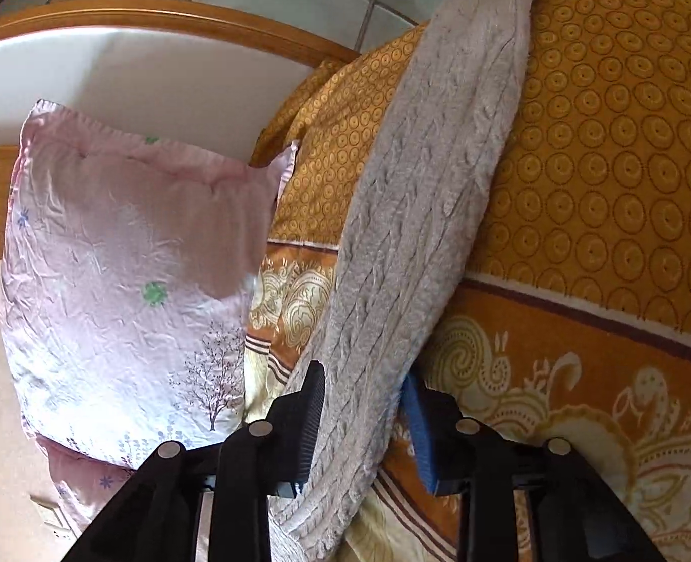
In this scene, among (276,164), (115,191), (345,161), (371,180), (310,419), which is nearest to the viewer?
(310,419)

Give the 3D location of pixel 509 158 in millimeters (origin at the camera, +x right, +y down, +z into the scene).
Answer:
(47, -36, 76)

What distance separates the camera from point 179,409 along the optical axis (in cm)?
26.4

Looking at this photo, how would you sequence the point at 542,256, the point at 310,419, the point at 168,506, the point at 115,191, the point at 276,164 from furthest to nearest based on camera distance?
the point at 276,164, the point at 115,191, the point at 310,419, the point at 542,256, the point at 168,506

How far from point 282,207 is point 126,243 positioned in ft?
0.459

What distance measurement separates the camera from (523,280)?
0.235ft

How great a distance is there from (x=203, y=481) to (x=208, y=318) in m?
0.212

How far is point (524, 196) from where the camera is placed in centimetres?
7.2

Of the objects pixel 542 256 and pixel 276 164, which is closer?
pixel 542 256

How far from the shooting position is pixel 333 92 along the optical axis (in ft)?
0.671

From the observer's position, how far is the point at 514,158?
7.4 centimetres

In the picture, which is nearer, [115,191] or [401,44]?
[401,44]

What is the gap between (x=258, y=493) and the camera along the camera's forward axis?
52 millimetres

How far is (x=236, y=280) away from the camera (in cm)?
26.2

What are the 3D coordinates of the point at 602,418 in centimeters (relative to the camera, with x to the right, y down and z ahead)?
(5.8, 3.1, 4.7)

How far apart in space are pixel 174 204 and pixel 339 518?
0.260 metres

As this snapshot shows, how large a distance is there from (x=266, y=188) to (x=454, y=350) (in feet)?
0.816

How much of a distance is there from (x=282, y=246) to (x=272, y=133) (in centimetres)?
14.7

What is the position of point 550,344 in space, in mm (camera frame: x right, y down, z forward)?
(50, 15, 63)

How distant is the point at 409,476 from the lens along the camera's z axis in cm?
9.6

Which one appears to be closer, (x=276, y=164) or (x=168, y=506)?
(x=168, y=506)

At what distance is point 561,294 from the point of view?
61mm

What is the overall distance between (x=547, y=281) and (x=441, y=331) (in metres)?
0.039
